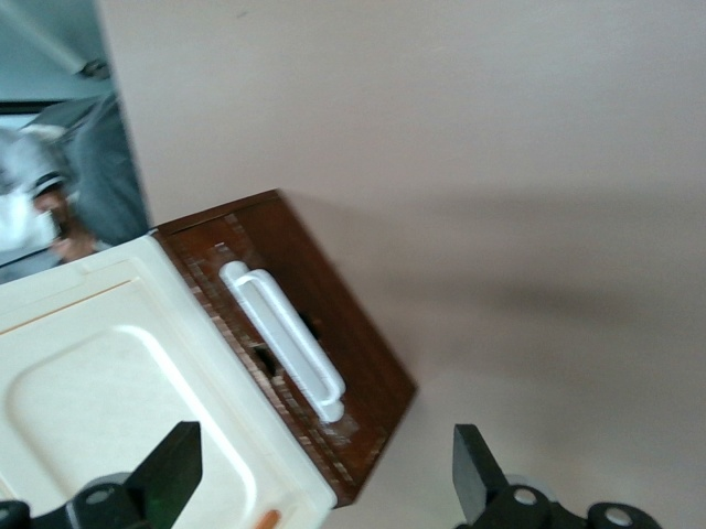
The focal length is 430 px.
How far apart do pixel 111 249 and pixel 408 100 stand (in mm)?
341

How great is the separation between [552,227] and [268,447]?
0.372 m

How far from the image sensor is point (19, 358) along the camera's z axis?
1.016ft

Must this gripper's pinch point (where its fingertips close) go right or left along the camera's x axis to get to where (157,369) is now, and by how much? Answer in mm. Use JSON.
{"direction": "left", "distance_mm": 164}

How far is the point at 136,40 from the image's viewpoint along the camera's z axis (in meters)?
0.600

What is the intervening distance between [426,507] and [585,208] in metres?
0.551

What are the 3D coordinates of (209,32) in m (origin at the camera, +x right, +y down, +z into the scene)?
(-0.189, -0.307, 0.547)

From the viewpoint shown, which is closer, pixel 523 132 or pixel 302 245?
pixel 523 132

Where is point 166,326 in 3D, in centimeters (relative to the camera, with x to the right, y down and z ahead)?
(-17.8, 5.2, 39.8)

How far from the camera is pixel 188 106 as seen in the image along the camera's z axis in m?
0.606

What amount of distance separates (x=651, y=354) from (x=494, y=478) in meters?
0.458

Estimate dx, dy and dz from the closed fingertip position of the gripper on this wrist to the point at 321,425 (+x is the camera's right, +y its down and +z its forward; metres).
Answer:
(-0.025, 0.114, 0.294)

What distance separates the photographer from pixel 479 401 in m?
0.586

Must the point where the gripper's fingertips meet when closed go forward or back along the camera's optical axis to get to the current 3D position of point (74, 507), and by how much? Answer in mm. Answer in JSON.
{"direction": "back", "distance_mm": 66}

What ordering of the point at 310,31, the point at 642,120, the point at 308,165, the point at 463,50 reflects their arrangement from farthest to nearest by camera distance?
the point at 308,165 > the point at 310,31 > the point at 463,50 > the point at 642,120

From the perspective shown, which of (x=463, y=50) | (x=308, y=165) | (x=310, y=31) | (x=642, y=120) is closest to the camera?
(x=642, y=120)

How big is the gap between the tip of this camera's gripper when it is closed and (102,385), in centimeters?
26.4

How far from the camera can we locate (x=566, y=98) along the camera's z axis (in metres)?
0.410

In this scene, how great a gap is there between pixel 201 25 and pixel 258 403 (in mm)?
476

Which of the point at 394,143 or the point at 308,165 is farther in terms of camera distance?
the point at 308,165

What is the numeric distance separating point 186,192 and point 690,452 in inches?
29.57

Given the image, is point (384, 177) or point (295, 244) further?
point (295, 244)

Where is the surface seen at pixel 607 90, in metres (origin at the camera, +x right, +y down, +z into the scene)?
(0.232, -0.167, 0.394)

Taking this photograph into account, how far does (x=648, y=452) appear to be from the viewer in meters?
0.509

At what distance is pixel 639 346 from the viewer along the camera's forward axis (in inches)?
18.44

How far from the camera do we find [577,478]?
56.4cm

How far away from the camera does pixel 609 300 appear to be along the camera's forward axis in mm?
464
